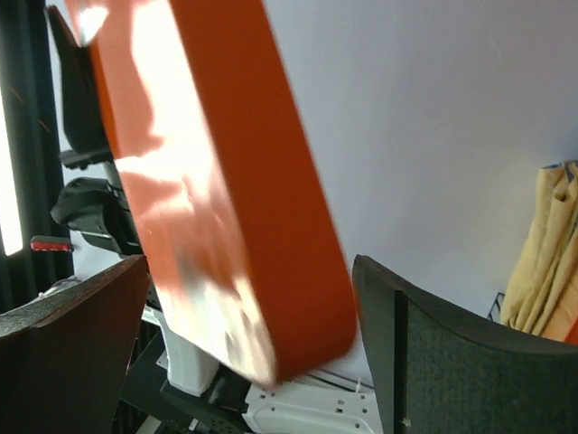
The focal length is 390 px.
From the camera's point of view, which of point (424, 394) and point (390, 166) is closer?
point (424, 394)

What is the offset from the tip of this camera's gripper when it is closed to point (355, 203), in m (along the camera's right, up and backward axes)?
(0.132, 0.042, -0.547)

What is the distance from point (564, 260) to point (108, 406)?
1.726 feet

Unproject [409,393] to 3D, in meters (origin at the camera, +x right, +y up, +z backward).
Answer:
(0.029, -0.042, -0.094)

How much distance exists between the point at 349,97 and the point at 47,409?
24.36 inches

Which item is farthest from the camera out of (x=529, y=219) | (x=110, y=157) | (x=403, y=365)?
(x=529, y=219)

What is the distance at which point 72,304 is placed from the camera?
91 mm

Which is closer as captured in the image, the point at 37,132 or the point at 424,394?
the point at 424,394

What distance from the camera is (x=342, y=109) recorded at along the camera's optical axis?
2.105 feet

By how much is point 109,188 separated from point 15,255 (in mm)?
2201

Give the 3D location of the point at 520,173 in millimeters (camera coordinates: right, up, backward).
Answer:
(347, 66, -601)

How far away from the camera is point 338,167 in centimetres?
68.1

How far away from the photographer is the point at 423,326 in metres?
0.087

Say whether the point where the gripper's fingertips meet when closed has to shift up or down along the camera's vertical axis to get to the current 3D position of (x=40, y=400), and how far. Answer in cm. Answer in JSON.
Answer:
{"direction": "down", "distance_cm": 1.9}

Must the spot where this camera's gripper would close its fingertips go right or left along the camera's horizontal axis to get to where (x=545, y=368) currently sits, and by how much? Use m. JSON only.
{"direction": "right", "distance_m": 0.047}

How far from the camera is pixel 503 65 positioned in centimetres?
55.6

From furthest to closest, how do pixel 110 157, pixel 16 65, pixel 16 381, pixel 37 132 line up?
pixel 37 132, pixel 16 65, pixel 110 157, pixel 16 381

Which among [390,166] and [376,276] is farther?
[390,166]

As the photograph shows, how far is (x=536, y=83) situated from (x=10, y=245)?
2357mm

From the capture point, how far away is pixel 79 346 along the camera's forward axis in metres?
0.091

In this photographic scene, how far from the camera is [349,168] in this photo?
675 mm

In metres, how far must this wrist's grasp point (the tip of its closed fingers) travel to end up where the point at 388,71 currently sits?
0.539

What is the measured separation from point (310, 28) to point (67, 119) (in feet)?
1.561

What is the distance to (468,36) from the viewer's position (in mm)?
556

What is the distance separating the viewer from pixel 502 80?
1.849 feet

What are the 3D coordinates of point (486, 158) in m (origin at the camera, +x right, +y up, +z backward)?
(0.300, 0.089, -0.608)
